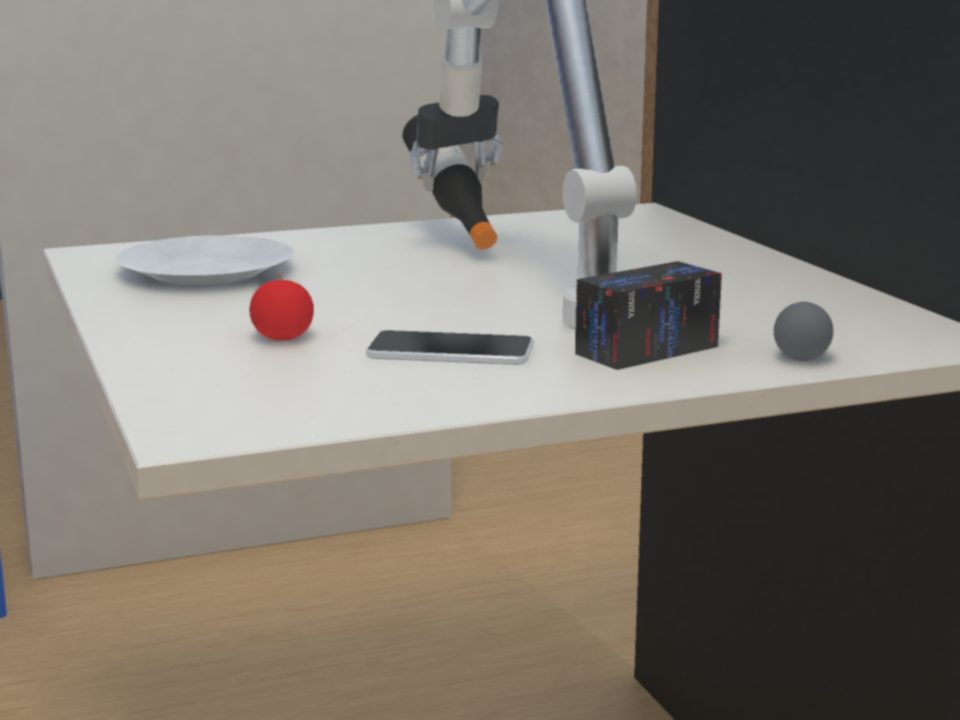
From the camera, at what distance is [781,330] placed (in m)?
1.41

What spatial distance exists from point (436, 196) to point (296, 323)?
0.45 m

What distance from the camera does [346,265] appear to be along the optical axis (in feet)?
5.89

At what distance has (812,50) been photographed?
1.75 meters

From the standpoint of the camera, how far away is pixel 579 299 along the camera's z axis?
1.42 metres

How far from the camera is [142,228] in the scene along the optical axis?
2649 millimetres

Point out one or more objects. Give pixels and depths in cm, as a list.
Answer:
- ball [803,331]: 139.2 cm
- plate [204,258]: 181.2 cm

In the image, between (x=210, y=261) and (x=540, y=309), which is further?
(x=210, y=261)

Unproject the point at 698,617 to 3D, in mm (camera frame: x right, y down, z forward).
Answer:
(323, 380, 2181)

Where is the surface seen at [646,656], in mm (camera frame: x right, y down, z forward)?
(267, 475, 2365)

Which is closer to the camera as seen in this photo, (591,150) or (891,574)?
(591,150)

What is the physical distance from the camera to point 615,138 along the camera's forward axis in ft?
18.09

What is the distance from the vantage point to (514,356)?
4.619ft

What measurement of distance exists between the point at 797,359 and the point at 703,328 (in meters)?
0.10

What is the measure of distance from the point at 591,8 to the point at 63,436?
3.32 m

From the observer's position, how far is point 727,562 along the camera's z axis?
6.827 feet

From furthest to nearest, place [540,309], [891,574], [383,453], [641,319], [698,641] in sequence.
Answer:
[698,641] → [891,574] → [540,309] → [641,319] → [383,453]

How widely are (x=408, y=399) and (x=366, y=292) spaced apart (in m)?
0.38
